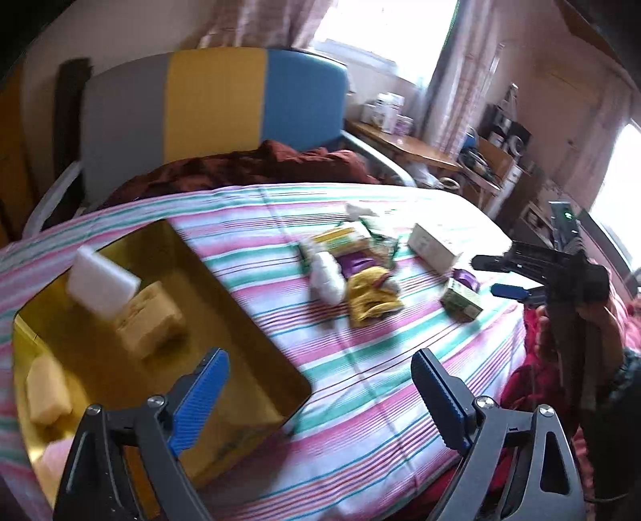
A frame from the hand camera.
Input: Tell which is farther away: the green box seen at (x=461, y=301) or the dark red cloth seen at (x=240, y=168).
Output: The dark red cloth
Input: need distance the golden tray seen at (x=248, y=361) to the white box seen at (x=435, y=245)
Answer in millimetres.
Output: Approx. 352 mm
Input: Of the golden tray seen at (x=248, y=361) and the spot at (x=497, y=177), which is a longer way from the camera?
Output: The spot at (x=497, y=177)
